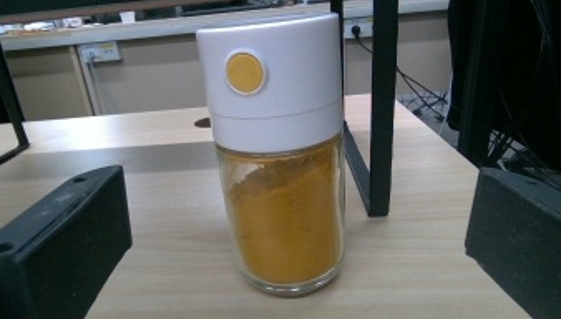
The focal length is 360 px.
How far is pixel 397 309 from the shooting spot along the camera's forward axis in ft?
0.539

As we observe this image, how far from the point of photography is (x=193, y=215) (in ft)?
0.835

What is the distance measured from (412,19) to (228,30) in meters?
1.570

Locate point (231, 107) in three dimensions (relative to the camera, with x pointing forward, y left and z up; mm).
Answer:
(133, 18, 19)

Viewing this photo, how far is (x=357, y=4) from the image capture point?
1491 mm

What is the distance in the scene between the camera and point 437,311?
0.532 ft

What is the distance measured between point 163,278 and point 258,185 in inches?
3.62

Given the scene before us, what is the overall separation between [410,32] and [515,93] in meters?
0.500

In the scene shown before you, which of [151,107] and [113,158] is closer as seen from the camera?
[113,158]

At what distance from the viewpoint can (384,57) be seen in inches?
7.50

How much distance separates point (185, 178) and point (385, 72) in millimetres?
194

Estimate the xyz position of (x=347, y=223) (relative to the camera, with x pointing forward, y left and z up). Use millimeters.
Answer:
(229, -42, -40)

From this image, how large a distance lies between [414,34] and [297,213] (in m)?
1.563

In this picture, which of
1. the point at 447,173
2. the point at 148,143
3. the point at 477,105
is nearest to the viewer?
the point at 447,173

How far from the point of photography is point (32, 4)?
17.3cm

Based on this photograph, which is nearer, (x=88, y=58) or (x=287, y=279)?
(x=287, y=279)

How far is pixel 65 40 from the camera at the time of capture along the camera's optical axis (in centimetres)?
137.7

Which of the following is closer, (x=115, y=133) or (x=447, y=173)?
(x=447, y=173)

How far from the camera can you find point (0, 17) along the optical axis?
0.178 m

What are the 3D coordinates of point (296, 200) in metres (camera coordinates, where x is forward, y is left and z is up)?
(0.149, -0.006, -0.017)

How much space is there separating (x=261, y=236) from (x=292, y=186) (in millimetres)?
29

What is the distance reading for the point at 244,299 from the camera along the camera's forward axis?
178mm

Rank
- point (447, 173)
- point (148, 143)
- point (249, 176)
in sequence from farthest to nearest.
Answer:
point (148, 143)
point (447, 173)
point (249, 176)
